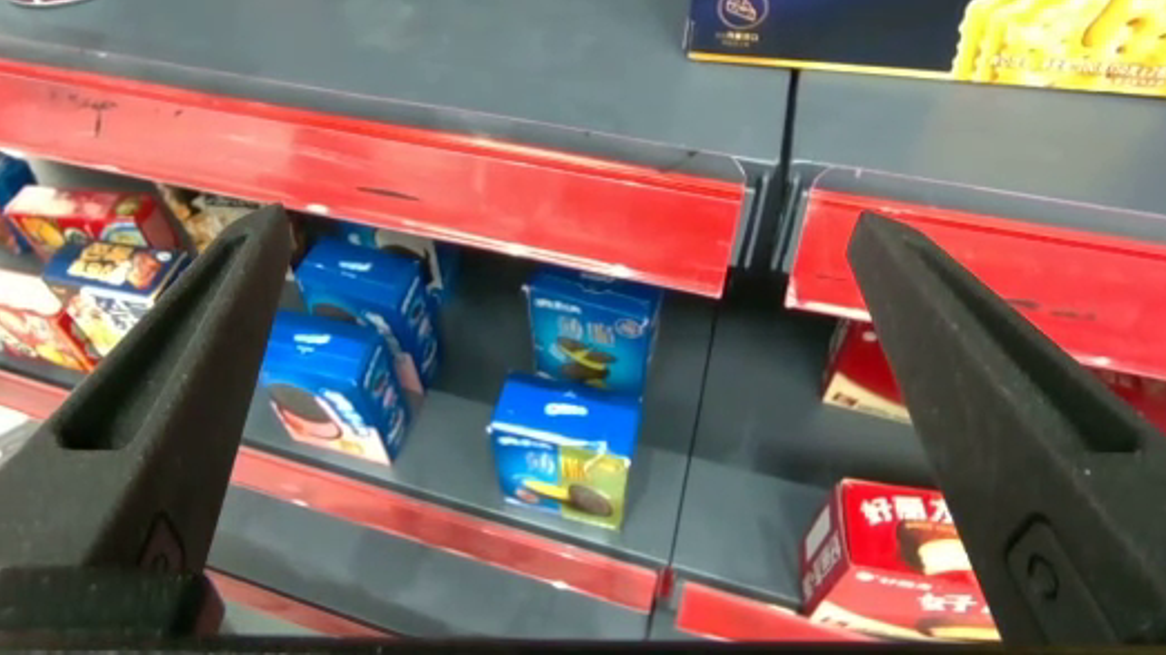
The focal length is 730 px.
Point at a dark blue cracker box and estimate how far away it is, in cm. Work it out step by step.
Position in the image: (562, 431)
Opposite edges: (489, 434), (629, 464)
Size in the image = sqrt((629 - 489)**2 + (464 - 434)**2) = 143 px
True size ~ 9.4 cm
Depth = focal length * true size / size in the image = 730 * 9.4 / 143 = 48.0 cm
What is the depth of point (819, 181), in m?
0.222
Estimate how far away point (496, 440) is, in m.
0.493
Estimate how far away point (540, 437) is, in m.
0.473
